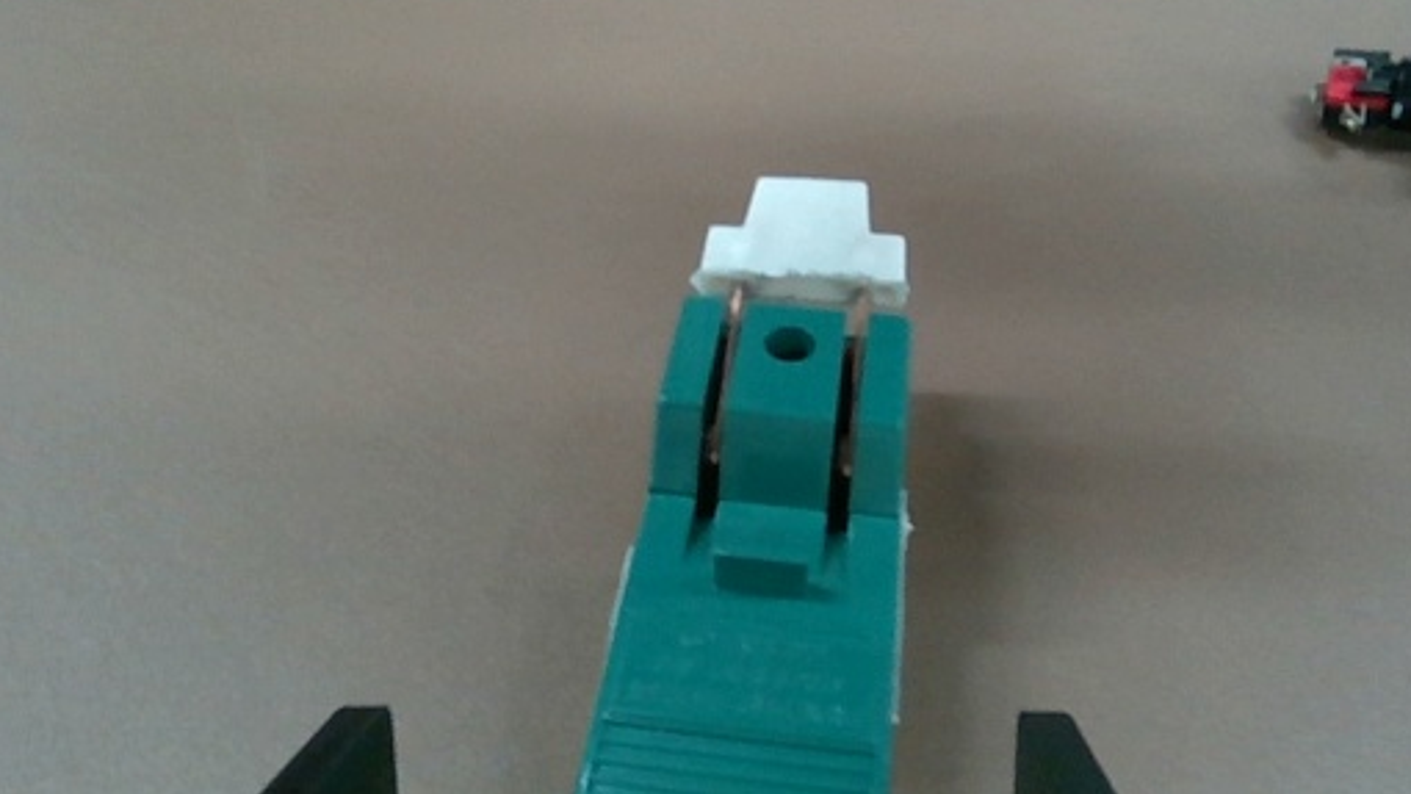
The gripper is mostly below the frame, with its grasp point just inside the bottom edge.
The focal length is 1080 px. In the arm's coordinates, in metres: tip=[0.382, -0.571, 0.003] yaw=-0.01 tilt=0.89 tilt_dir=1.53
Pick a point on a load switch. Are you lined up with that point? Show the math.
Load switch: pixel (740, 756)
Going straight down, the gripper lands at: (704, 774)
Gap right in the image ≈ 0.006 m
Gap up in the image ≈ -0.006 m
Image right, in the arm's axes = (cos(yaw), sin(yaw)) = (cos(-0.01), sin(-0.01)) = (1.000, -0.010)
Image up, in the arm's axes = (-sin(yaw), cos(yaw)) = (0.010, 1.000)
Move = gap right × image right + gap up × image up = 0.006 × (1.000, -0.010) + (-0.006) × (0.010, 1.000) = (0.006, -0.006) m
Target = tip + move = (0.382, -0.571) + (0.006, -0.006) = (0.388, -0.577) m
Length of the move = √(0.006² + (-0.006)²) = 0.008 m
Lined up (within 0.02 m)? 0.008 < 0.02, so yes
